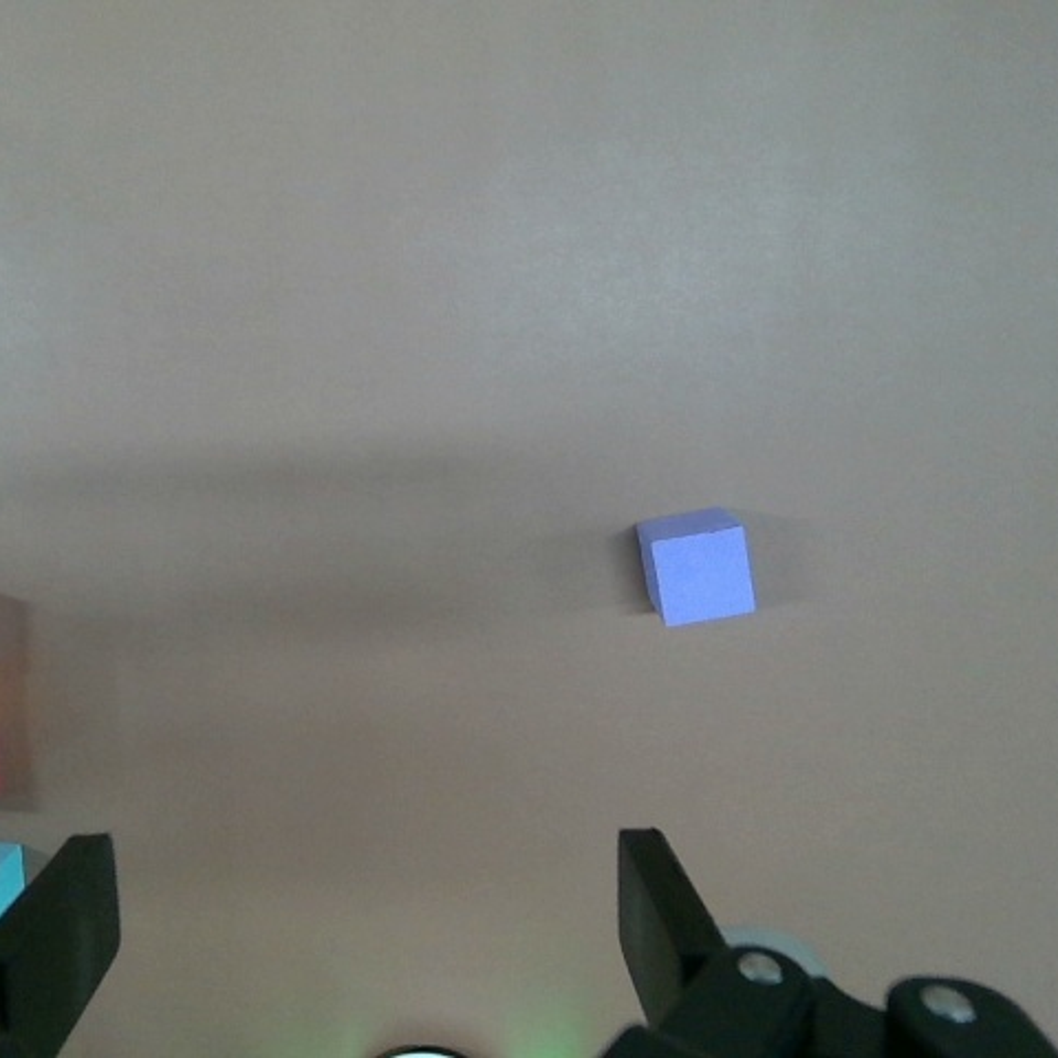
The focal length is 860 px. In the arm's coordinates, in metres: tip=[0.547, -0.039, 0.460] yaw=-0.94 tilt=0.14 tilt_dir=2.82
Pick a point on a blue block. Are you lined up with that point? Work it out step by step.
Blue block: at (693, 552)
Spot straight below the gripper: (479, 487)
Gap right in the image ≈ 0.140 m
Gap up in the image ≈ -0.033 m
Image right, in the arm's axes = (cos(yaw), sin(yaw)) = (cos(-0.94), sin(-0.94)) = (0.590, -0.808)
Image up, in the arm's axes = (-sin(yaw), cos(yaw)) = (0.808, 0.590)
Move = gap right * image right + gap up * image up = 0.140 * (0.590, -0.808) + (-0.033) * (0.808, 0.590) = (0.056, -0.133) m
Target = tip + move = (0.547, -0.039) + (0.056, -0.133) = (0.603, -0.172) m
Distance to move = sqrt(0.056^2 + (-0.133)^2) = 0.144 m
Lined up (within 0.02 m)? 0.144 >= 0.02, so no
